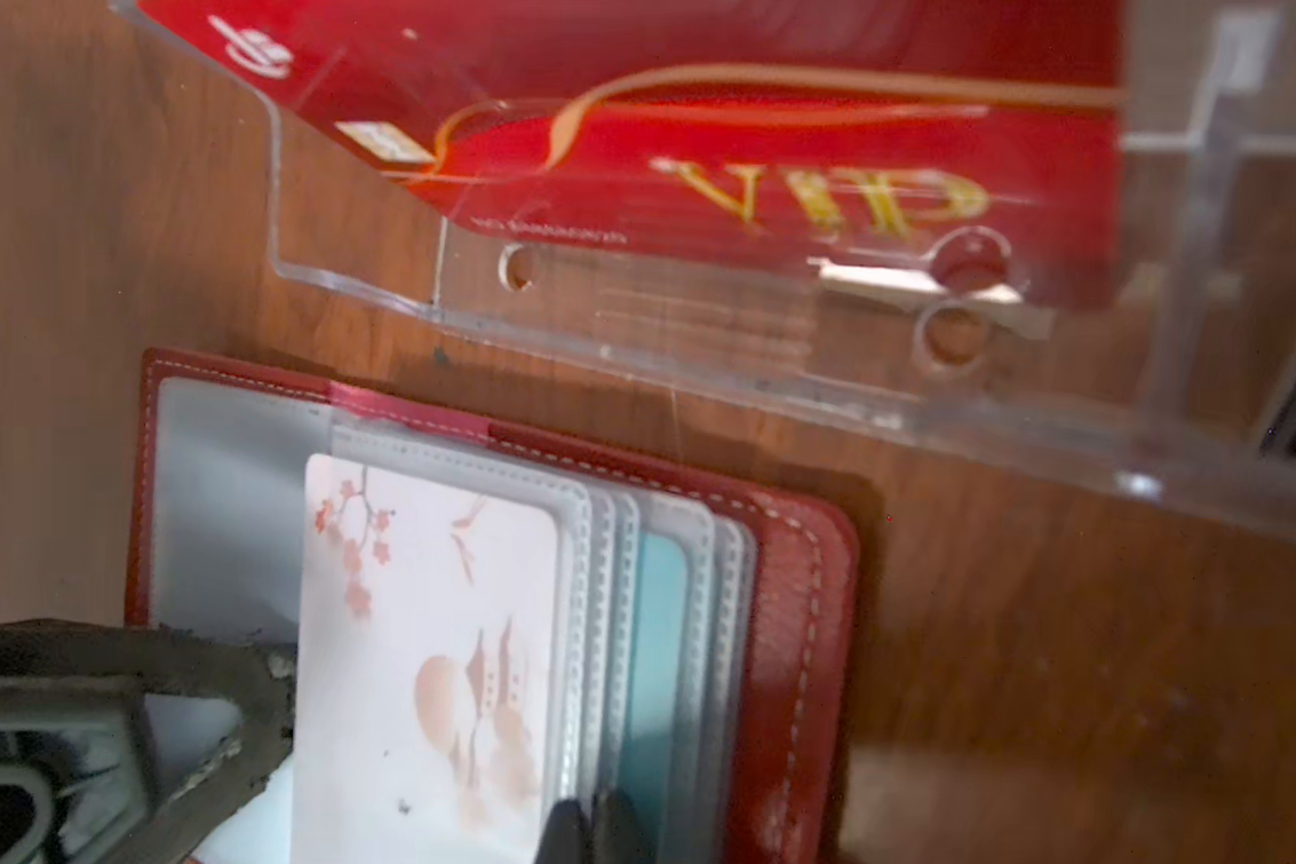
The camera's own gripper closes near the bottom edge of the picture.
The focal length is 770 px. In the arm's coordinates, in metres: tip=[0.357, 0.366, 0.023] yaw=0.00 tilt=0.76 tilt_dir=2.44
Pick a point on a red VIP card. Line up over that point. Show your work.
Red VIP card: pixel (786, 87)
Spot straight below the gripper: (650, 788)
Gap right in the image ≈ 0.035 m
Gap up in the image ≈ 0.072 m
Image right, in the arm's axes = (cos(yaw), sin(yaw)) = (cos(0.00), sin(0.00)) = (1.000, 0.000)
Image up, in the arm's axes = (-sin(yaw), cos(yaw)) = (0.000, 1.000)
Move = gap right × image right + gap up × image up = 0.035 × (1.000, 0.000) + 0.072 × (0.000, 1.000) = (0.035, 0.072) m
New position = tip + move = (0.357, 0.366) + (0.035, 0.072) = (0.392, 0.438) m
Length of the move = √(0.035² + 0.072²) = 0.080 m
Lined up before moving (within 0.02 m)? 0.080 ≥ 0.02, so no
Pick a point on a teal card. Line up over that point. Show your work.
Teal card: pixel (654, 659)
Spot straight below the gripper: (650, 788)
Gap right in the image ≈ 0.008 m
Gap up in the image ≈ 0.021 m
Image right, in the arm's axes = (cos(yaw), sin(yaw)) = (cos(0.00), sin(0.00)) = (1.000, 0.000)
Image up, in the arm's axes = (-sin(yaw), cos(yaw)) = (0.000, 1.000)
Move = gap right × image right + gap up × image up = 0.008 × (1.000, 0.000) + 0.021 × (0.000, 1.000) = (0.008, 0.021) m
New position = tip + move = (0.357, 0.366) + (0.008, 0.021) = (0.365, 0.387) m
Length of the move = √(0.008² + 0.021²) = 0.022 m
Lined up before moving (within 0.02 m)? 0.022 ≥ 0.02, so no
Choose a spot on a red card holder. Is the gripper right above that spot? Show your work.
Red card holder: pixel (797, 636)
Spot straight below the gripper: (650, 788)
Gap right in the image ≈ 0.022 m
Gap up in the image ≈ 0.024 m
Image right, in the arm's axes = (cos(yaw), sin(yaw)) = (cos(0.00), sin(0.00)) = (1.000, 0.000)
Image up, in the arm's axes = (-sin(yaw), cos(yaw)) = (0.000, 1.000)
Move = gap right × image right + gap up × image up = 0.022 × (1.000, 0.000) + 0.024 × (0.000, 1.000) = (0.022, 0.024) m
New position = tip + move = (0.357, 0.366) + (0.022, 0.024) = (0.379, 0.390) m
Length of the move = √(0.022² + 0.024²) = 0.033 m
Lined up (within 0.02 m)? 0.033 ≥ 0.02, so no
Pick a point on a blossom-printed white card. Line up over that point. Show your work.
Blossom-printed white card: pixel (422, 682)
Spot straight below the gripper: (650, 788)
Gap right in the image ≈ -0.027 m
Gap up in the image ≈ 0.013 m
Image right, in the arm's axes = (cos(yaw), sin(yaw)) = (cos(0.00), sin(0.00)) = (1.000, 0.000)
Image up, in the arm's axes = (-sin(yaw), cos(yaw)) = (0.000, 1.000)
Move = gap right × image right + gap up × image up = -0.027 × (1.000, 0.000) + 0.013 × (0.000, 1.000) = (-0.027, 0.013) m
New position = tip + move = (0.357, 0.366) + (-0.027, 0.013) = (0.330, 0.379) m
Length of the move = √((-0.027)² + 0.013²) = 0.030 m
Lined up before moving (within 0.02 m)? 0.030 ≥ 0.02, so no
